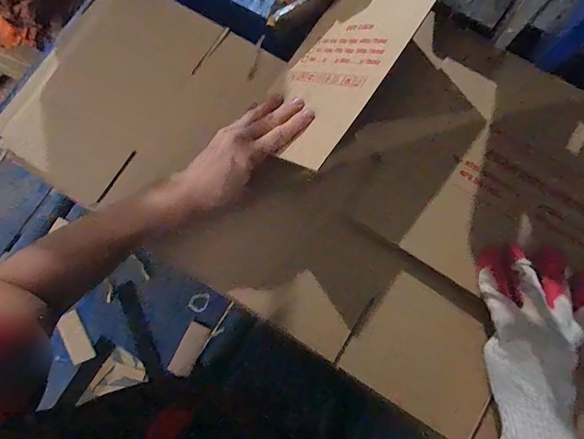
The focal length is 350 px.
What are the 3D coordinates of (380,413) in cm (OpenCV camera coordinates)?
(13.3, 29.3, 52.7)

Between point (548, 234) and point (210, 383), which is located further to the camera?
point (210, 383)

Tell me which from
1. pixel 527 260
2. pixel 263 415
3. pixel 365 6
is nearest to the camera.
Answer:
pixel 527 260

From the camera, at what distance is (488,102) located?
411 millimetres

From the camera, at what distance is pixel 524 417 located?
0.302m

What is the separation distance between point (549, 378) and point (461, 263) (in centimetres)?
12.3

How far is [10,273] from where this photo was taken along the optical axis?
322 mm

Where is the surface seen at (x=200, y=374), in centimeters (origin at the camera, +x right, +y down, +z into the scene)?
(-14.3, 24.1, 54.3)

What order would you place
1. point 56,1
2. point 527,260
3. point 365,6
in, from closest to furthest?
point 527,260 < point 365,6 < point 56,1

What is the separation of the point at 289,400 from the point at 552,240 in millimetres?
415

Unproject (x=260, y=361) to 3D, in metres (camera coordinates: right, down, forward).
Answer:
(-0.049, 0.222, 0.549)

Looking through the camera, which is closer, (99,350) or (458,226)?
(458,226)

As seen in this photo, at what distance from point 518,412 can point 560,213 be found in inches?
8.31

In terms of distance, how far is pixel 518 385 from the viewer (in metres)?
0.309

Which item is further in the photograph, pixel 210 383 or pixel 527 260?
pixel 210 383

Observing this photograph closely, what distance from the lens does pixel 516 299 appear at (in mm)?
337

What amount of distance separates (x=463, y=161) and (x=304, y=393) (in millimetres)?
402

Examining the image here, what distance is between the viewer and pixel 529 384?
30.6 centimetres

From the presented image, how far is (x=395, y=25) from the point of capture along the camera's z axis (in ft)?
1.155

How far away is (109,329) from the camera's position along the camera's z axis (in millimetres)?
566

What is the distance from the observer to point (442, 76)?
0.420 meters

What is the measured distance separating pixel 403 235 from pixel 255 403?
0.350 m
